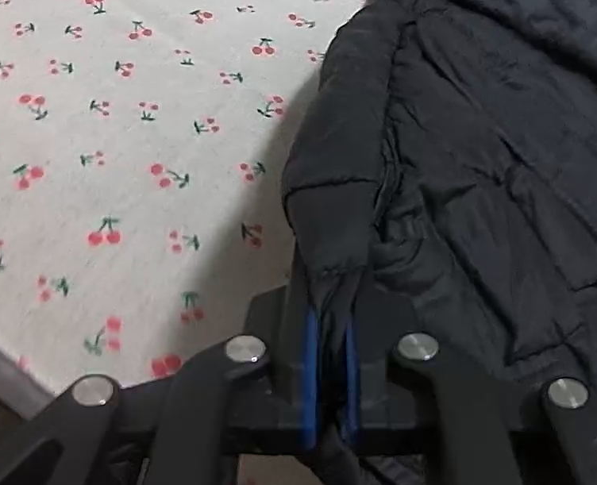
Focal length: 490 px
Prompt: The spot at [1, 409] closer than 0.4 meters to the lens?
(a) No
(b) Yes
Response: b

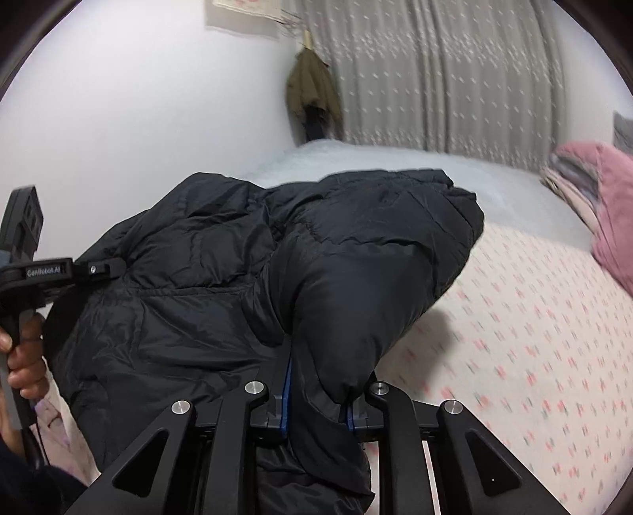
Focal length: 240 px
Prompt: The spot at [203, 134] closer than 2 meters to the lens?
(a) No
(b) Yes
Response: b

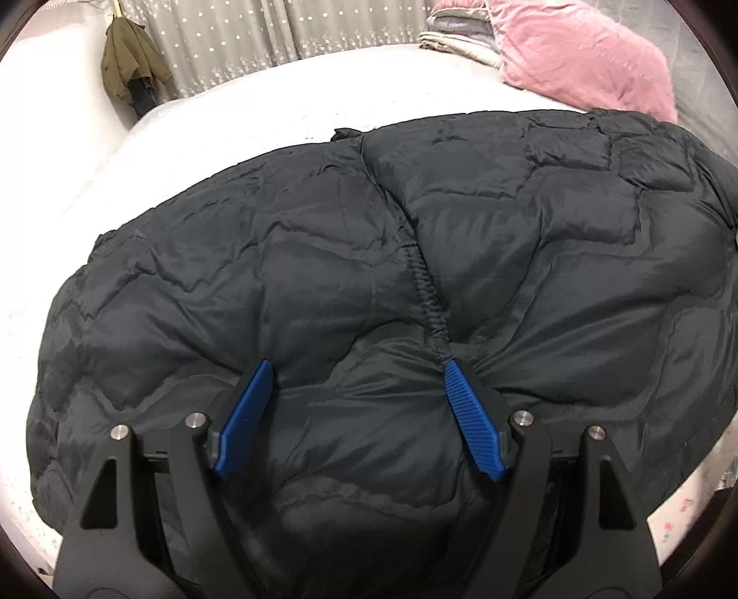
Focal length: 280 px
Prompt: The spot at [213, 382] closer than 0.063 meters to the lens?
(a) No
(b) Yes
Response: a

